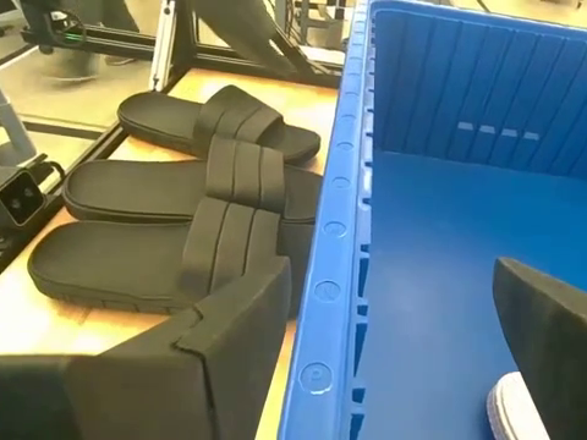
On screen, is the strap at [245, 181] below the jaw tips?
no
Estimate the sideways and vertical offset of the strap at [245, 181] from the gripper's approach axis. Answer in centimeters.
left 12.1cm / down 5.0cm
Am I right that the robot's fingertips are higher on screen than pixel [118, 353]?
yes
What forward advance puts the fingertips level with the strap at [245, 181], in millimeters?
293mm
